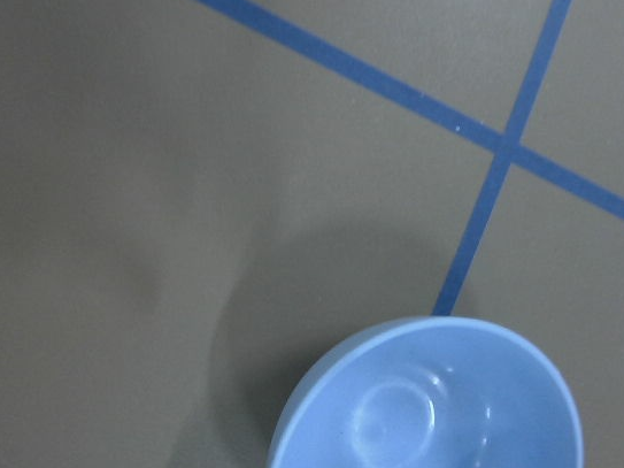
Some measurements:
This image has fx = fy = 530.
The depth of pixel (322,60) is 23.4 cm.
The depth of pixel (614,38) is 27.3 cm.
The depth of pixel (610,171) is 28.0 cm.
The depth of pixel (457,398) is 24.7 cm.
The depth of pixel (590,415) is 29.1 cm.
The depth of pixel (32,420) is 21.6 cm.
